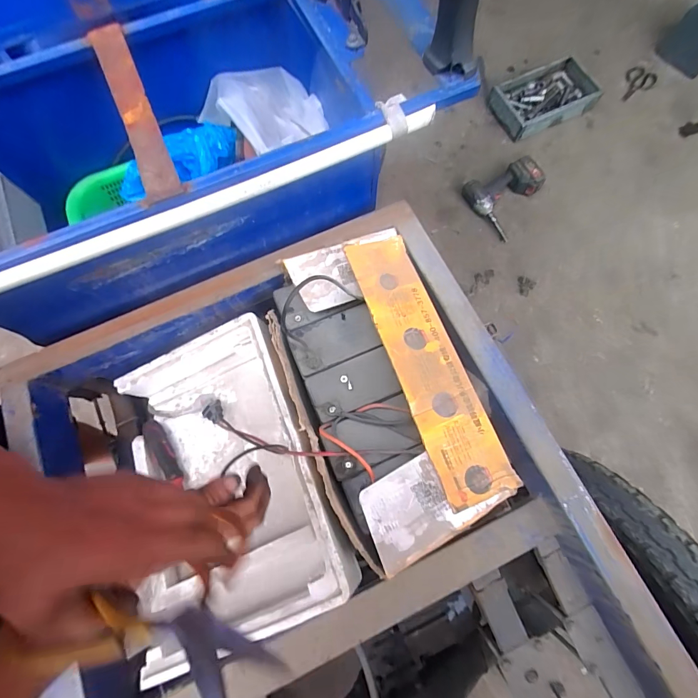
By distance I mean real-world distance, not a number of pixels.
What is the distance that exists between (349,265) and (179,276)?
10.75 inches

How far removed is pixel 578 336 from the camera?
3.596ft

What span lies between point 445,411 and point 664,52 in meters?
1.77

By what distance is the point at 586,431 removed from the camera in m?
1.03

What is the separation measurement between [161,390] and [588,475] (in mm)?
749

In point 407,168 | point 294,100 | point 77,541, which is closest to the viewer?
point 77,541

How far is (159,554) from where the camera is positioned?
0.23 m

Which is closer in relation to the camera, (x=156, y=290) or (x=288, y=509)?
(x=288, y=509)

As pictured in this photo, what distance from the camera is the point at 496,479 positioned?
439 millimetres

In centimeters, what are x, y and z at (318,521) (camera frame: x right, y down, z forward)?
(-3.9, 21.6, 45.4)

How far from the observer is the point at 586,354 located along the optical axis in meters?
1.08

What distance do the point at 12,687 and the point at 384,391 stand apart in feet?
1.40

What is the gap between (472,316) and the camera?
0.54 meters

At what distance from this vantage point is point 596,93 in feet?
4.08

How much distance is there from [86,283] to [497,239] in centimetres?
114.7

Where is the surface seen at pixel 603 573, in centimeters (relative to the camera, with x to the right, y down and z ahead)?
(30.7, 27.0, 43.8)

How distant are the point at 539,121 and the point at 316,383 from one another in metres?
1.31

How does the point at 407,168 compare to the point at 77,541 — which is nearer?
the point at 77,541

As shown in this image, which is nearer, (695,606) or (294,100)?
(695,606)

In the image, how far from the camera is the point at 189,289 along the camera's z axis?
1.872ft

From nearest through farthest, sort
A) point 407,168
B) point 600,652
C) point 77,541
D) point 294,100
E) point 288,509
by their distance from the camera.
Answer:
point 77,541 → point 288,509 → point 600,652 → point 294,100 → point 407,168

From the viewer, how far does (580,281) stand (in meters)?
1.14

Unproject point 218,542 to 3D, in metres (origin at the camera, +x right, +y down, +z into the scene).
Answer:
(-0.090, 0.133, 0.250)
